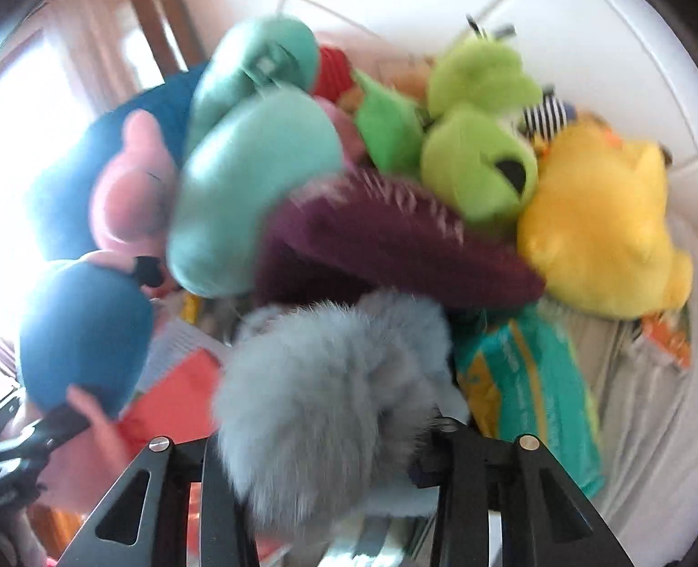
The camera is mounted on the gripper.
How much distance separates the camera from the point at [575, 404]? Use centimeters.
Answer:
11.6 cm
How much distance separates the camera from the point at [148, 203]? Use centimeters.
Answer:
16.3 cm
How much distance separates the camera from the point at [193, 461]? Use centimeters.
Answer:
6.2 cm
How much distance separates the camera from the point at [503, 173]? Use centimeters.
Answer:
16.6 cm
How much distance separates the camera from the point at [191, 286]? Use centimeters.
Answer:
19.7 cm
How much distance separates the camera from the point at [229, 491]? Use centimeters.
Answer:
5.0 cm
